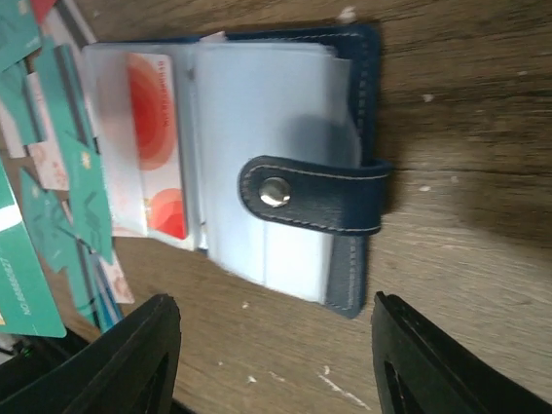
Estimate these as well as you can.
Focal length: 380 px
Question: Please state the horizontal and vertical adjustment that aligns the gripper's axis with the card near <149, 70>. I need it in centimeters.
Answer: Move the gripper 5.3 centimeters to the left and 4.6 centimeters up.

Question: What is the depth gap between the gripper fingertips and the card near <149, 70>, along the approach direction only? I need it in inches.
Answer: 3.6 inches.

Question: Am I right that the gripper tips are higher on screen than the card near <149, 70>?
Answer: No.

